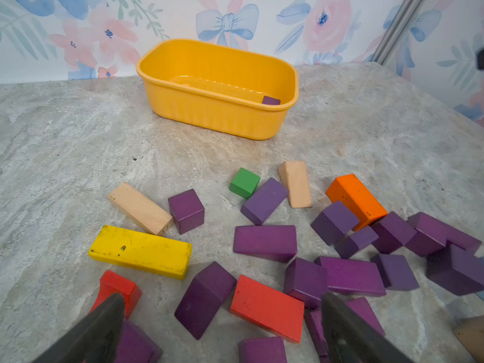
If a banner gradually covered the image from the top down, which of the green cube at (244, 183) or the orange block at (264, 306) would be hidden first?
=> The green cube
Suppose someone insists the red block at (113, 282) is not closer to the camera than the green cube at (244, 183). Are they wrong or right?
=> Wrong
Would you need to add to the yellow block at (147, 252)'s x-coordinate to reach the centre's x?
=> Yes
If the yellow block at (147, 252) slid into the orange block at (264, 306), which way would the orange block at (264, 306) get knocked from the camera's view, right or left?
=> Right
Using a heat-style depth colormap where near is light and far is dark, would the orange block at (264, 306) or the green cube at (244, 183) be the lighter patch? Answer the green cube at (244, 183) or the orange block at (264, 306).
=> The orange block
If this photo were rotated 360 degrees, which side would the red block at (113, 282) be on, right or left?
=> Left
